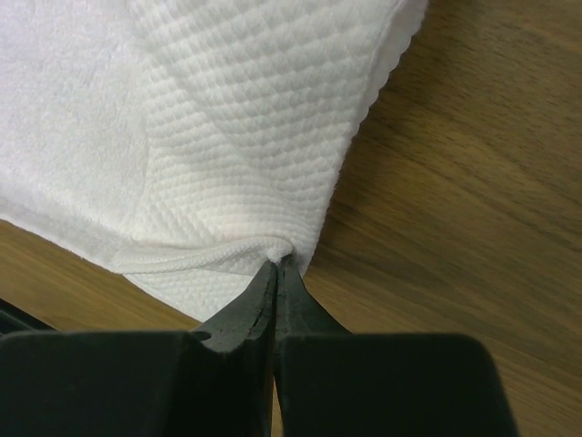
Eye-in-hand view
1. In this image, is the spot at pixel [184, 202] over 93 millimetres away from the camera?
yep
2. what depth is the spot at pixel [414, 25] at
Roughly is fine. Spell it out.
one hundred millimetres
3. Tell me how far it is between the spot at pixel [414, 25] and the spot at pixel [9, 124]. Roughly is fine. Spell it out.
one hundred eighty millimetres
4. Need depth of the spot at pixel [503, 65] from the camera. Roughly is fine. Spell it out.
one hundred one millimetres
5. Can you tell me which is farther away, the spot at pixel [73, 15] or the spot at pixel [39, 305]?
the spot at pixel [39, 305]
